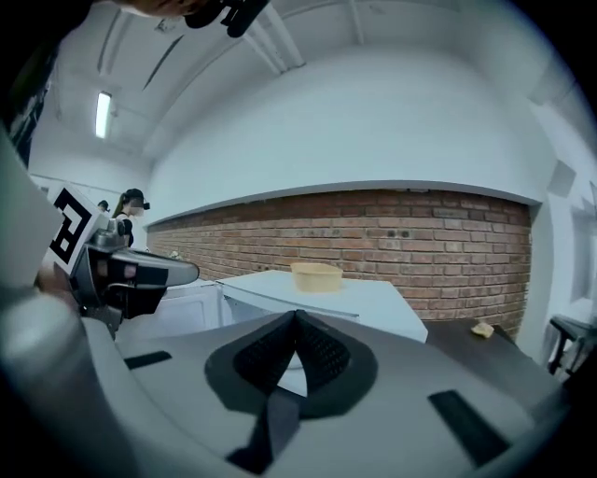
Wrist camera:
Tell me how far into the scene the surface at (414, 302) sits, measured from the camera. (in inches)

About 21.5 in.

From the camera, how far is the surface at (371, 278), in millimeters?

About 641 mm.

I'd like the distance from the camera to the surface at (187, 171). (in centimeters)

About 124.0 cm.

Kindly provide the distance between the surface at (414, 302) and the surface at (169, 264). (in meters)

About 0.876 m.

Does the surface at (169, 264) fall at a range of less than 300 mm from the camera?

Yes.

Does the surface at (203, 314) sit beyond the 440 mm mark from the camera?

No.

